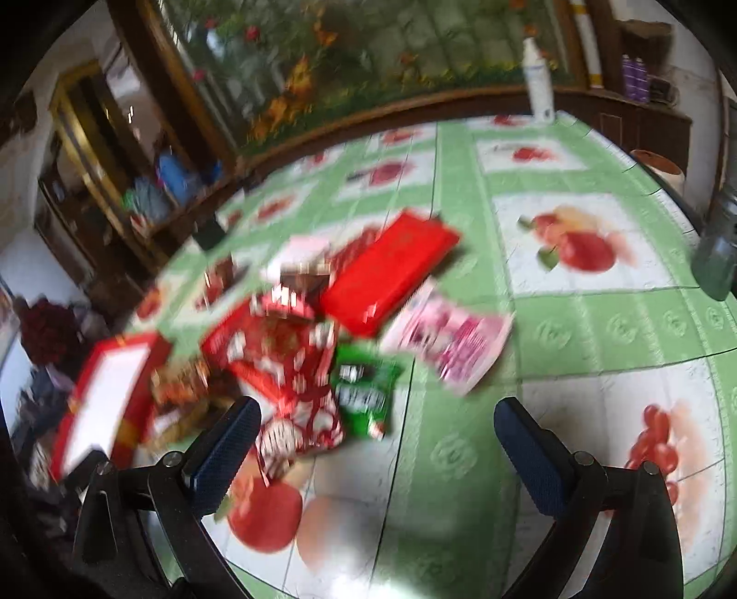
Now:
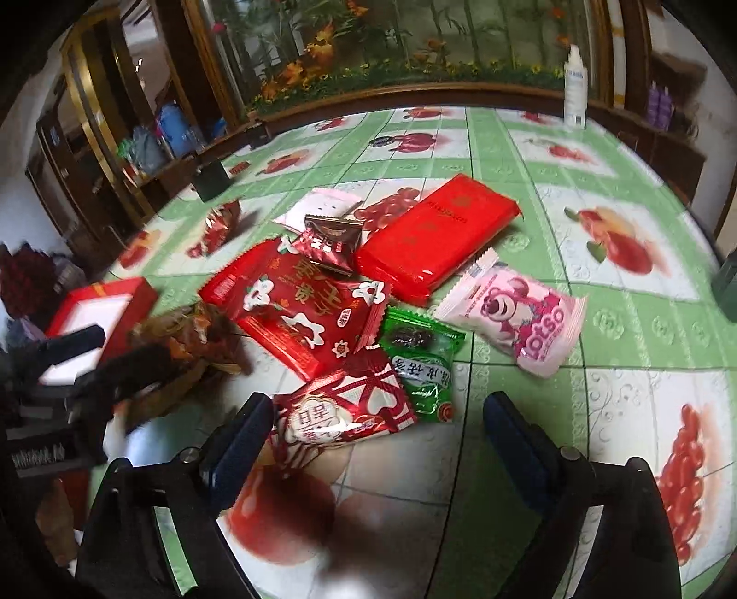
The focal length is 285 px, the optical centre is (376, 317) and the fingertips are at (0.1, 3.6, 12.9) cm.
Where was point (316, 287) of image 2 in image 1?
[278, 339]
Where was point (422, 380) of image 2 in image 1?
[358, 405]
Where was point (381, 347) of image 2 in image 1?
[329, 380]
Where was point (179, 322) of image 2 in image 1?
[187, 372]
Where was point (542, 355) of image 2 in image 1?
[465, 375]
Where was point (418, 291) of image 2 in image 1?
[364, 329]
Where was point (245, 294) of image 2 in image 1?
[228, 349]
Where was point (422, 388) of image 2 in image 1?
[357, 412]
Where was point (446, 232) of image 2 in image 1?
[388, 272]
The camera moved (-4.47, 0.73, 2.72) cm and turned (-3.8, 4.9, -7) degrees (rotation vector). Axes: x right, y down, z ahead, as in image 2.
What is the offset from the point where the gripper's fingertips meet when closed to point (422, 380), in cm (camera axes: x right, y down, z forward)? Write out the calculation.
Match in image 1: (358, 405)
Lens distortion: small
Without the rotation = (358, 405) rotated by (3.8, -4.9, 7) degrees = (325, 381)
Shift in x = 325 - 422 = -97 px
Pixels from centre = 325 - 376 = -51 px
Depth = (focal length × move right - pixels from centre × move ahead) / shift = (285 × (-4.47) - (-51) × 2.72) / (-97) = (-1273.95 - (-138.72)) / (-97) = -1135.23 / (-97) = 11.7 cm
Right of the camera = (x - centre x) × depth / focal length = (422 - 376) × 11.7 / 285 = 1.9 cm
Down from the camera = (y - centre y) × depth / focal length = (380 - 317) × 11.7 / 285 = 2.6 cm
From the fingertips = (right, down, depth) - fingertips = (1.9, 2.6, 11.7) - (0.1, 3.6, 12.9) = (1.8, -1.0, -1.2) cm
Between the fingers? maybe
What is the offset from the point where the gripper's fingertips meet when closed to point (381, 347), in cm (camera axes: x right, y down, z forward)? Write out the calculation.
Match in image 1: (329, 380)
Lens distortion: small
Without the rotation = (329, 380) rotated by (3.8, -4.9, 7) degrees = (298, 354)
Shift in x = 298 - 381 = -83 px
Pixels from centre = 298 - 376 = -78 px
Depth = (focal length × move right - pixels from centre × move ahead) / shift = (285 × (-4.47) - (-78) × 2.72) / (-83) = (-1273.95 - (-212.16)) / (-83) = -1061.79 / (-83) = 12.8 cm
Right of the camera = (x - centre x) × depth / focal length = (381 - 376) × 12.8 / 285 = 0.2 cm
Down from the camera = (y - centre y) × depth / focal length = (347 - 317) × 12.8 / 285 = 1.3 cm
From the fingertips = (right, down, depth) - fingertips = (0.2, 1.3, 12.8) - (0.1, 3.6, 12.9) = (0.1, -2.3, -0.1) cm
Between the fingers? no
